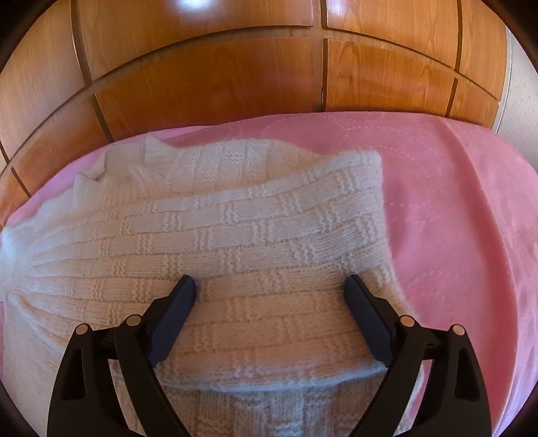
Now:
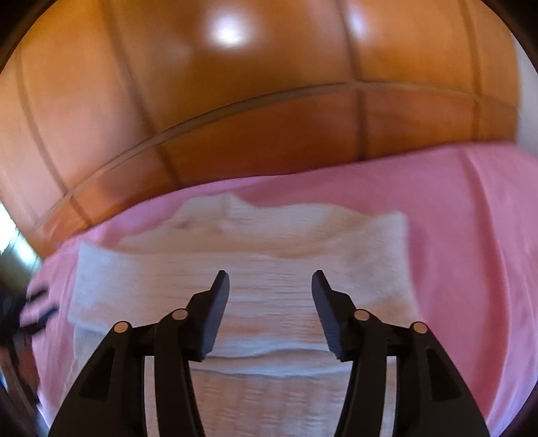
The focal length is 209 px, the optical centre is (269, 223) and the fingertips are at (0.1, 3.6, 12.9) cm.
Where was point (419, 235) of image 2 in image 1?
[393, 185]
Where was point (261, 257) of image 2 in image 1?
[174, 208]
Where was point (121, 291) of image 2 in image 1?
[43, 266]
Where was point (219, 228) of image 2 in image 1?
[130, 175]
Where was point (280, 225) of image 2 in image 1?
[202, 167]
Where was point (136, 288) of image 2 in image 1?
[57, 261]
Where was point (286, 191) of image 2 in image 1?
[222, 134]
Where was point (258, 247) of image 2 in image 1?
[172, 194]
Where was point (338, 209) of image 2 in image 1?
[284, 147]
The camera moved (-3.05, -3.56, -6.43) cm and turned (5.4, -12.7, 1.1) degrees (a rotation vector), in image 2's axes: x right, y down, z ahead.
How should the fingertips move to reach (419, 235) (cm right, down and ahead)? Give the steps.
Same point in image 1: (393, 185)
Lens distortion: too large to triangulate
Estimated depth ≈ 20.9 cm
Right of the camera ≈ 18.6 cm
Down from the camera ≈ 1.5 cm
From the fingertips = (right, down, depth) − fingertips = (18.6, 1.5, 20.9) − (0.1, 3.6, 12.9) = (18.5, -2.1, 8.0) cm
Between the fingers? no
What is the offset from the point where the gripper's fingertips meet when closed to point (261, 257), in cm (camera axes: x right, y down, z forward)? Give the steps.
Same point in image 1: (174, 208)
Lens distortion: too large to triangulate
Estimated depth ≈ 22.4 cm
Right of the camera = (x − centre x) × depth / focal length = (261 − 269) × 22.4 / 209 = -0.9 cm
Down from the camera = (y − centre y) × depth / focal length = (257 − 223) × 22.4 / 209 = 3.6 cm
From the fingertips = (right, down, depth) − fingertips = (-0.9, 3.6, 22.4) − (0.1, 3.6, 12.9) = (-1.0, 0.0, 9.5) cm
Between the fingers? no
